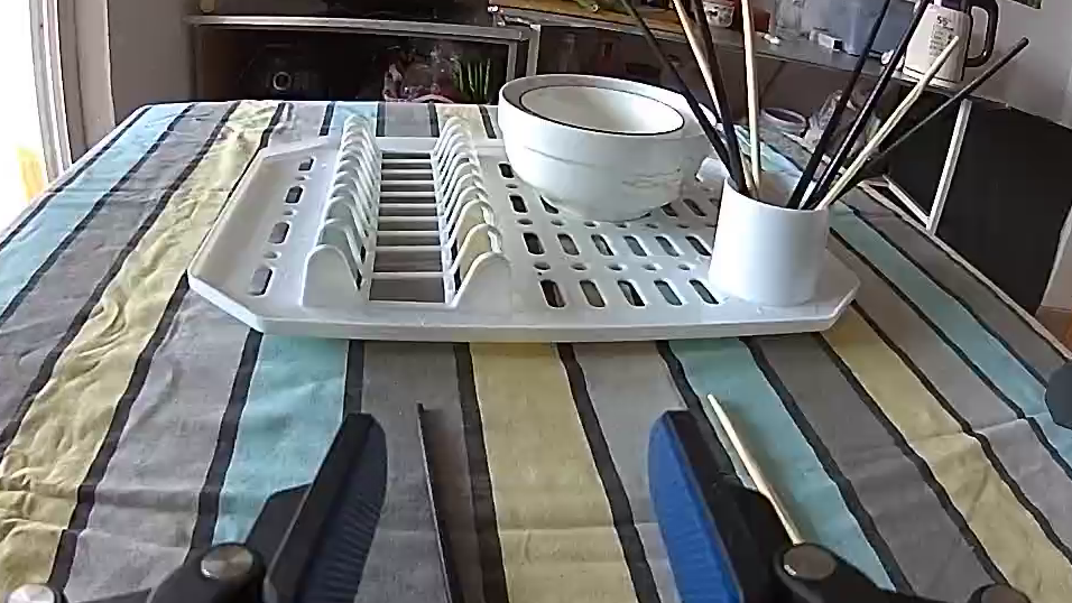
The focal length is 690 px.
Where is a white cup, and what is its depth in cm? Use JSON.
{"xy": [769, 251], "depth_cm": 36.5}
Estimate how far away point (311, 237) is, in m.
0.402
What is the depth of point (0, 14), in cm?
98.9
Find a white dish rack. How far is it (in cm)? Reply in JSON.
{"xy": [333, 246], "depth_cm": 32.7}
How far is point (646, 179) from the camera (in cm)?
43.1
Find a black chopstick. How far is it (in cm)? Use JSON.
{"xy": [813, 165], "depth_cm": 38.6}
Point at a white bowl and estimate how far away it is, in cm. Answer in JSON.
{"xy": [601, 145], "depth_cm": 41.4}
